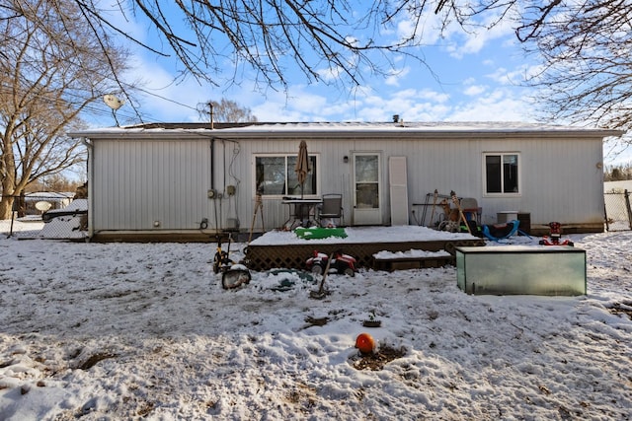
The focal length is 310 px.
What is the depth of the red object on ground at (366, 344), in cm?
223.6
